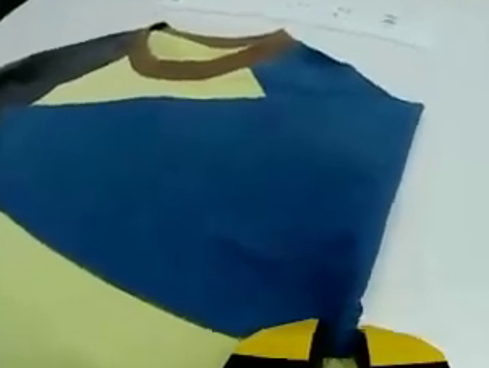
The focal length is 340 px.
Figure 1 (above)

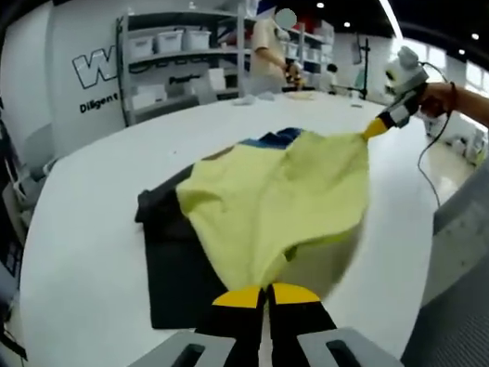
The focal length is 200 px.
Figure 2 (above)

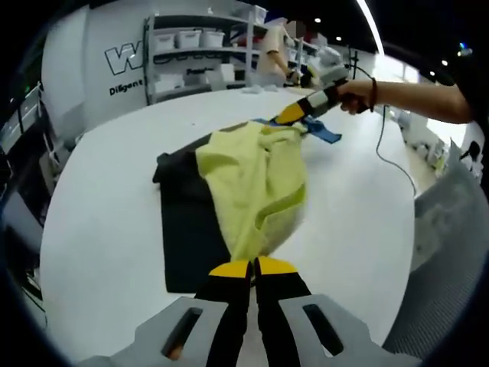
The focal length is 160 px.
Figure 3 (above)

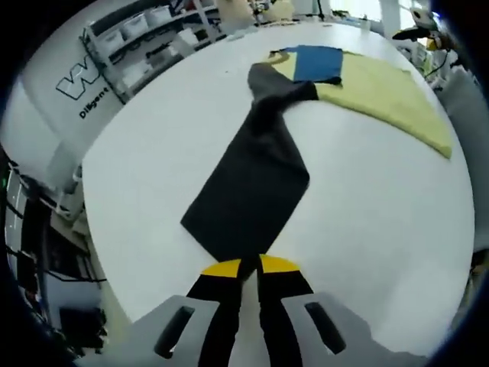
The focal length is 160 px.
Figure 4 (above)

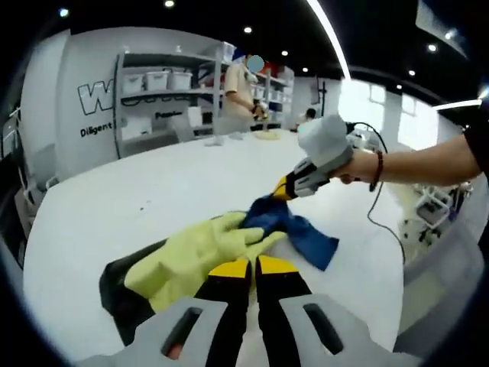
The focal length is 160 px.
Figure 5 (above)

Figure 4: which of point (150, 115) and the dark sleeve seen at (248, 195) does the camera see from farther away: point (150, 115)
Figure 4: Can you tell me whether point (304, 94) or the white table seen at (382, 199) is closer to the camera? white table seen at (382, 199)
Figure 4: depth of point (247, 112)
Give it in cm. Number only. 22.1
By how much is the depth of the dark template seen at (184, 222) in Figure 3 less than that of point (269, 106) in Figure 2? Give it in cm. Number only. 82.8
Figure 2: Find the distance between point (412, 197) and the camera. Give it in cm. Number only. 29.1
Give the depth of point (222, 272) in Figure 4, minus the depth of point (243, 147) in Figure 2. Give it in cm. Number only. -37.1
